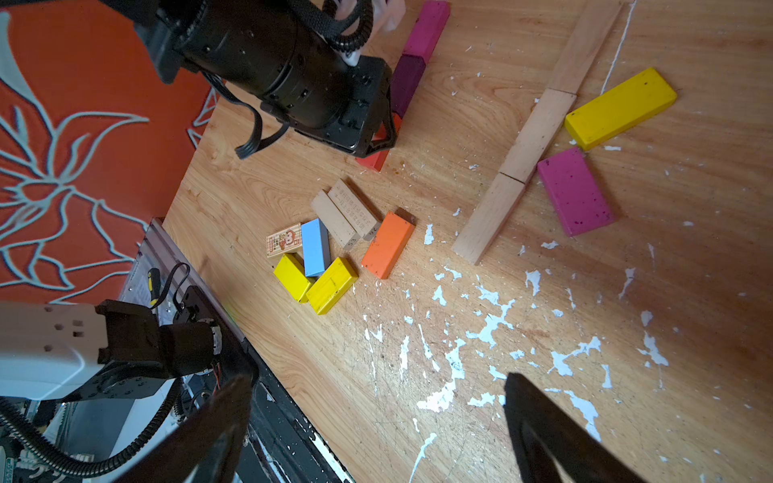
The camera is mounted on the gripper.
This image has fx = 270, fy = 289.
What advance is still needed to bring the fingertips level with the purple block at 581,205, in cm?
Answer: 13 cm
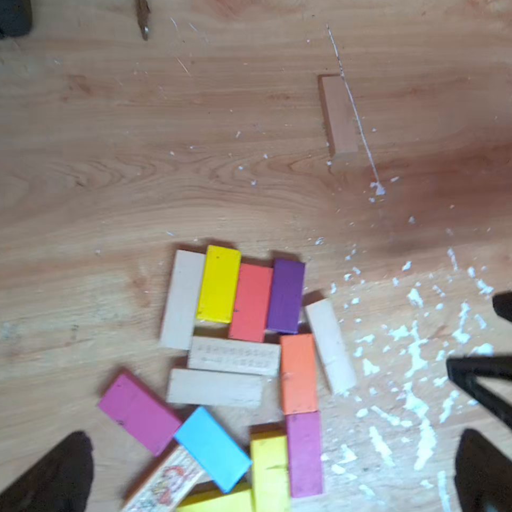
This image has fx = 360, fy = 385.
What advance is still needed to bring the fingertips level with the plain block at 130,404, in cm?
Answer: 13 cm
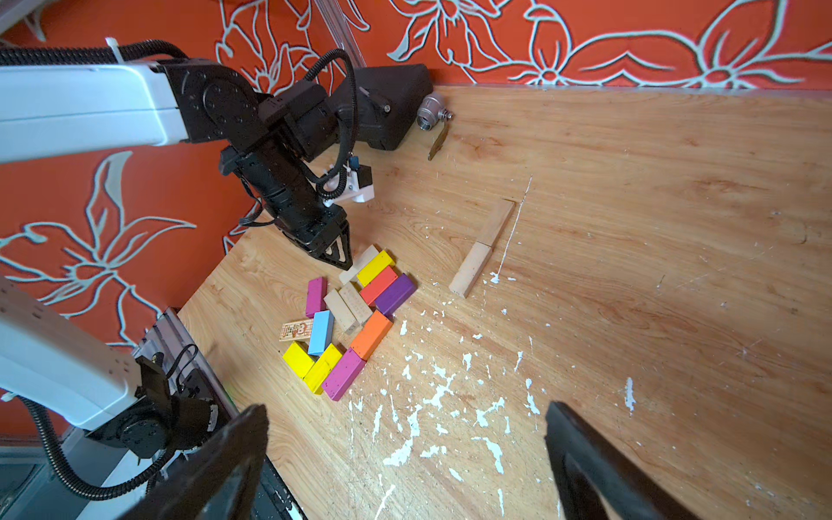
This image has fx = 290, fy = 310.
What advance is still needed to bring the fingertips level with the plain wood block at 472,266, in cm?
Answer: 29 cm
